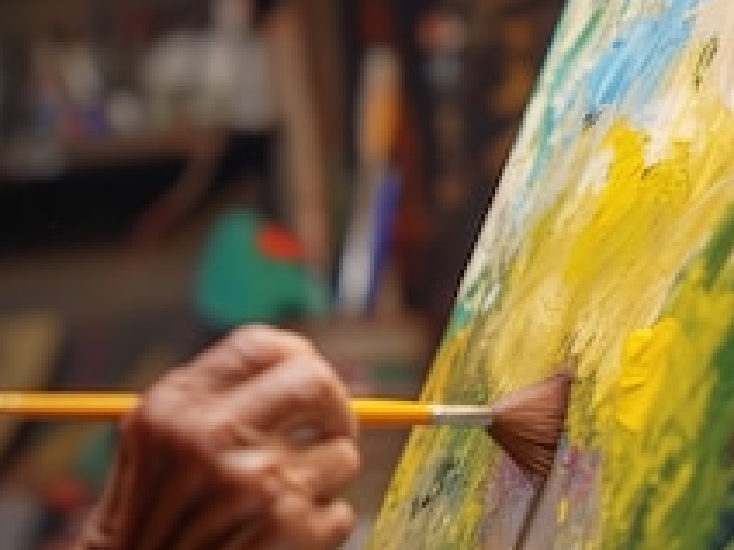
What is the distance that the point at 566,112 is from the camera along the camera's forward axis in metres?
1.58

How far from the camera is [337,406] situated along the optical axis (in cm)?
112

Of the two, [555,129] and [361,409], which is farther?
[555,129]

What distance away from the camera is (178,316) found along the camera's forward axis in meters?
4.06

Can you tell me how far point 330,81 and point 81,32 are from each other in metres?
0.52

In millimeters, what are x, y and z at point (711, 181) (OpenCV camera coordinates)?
(184, -50, 1268)

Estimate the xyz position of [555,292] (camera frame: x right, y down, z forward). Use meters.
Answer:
(0.11, 0.01, 1.43)

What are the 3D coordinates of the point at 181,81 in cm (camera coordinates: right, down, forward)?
(-31, -33, 390)

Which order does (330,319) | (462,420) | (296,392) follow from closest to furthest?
(296,392) → (462,420) → (330,319)

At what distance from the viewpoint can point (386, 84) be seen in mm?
3828

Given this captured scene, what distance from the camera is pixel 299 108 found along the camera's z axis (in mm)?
3895

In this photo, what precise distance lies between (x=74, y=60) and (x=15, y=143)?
18cm

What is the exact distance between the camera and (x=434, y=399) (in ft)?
5.32

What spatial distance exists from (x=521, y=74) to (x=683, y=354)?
2.53 m

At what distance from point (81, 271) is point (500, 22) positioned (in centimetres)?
93

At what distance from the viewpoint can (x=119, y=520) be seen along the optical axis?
111 cm

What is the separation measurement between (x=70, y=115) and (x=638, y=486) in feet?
9.50

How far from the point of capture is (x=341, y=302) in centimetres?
384

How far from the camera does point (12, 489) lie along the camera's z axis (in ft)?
13.5

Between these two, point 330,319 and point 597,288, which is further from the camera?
point 330,319

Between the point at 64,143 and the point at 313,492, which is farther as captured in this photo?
the point at 64,143

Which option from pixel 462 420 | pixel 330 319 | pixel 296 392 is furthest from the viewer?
pixel 330 319

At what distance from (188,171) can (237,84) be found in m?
0.19
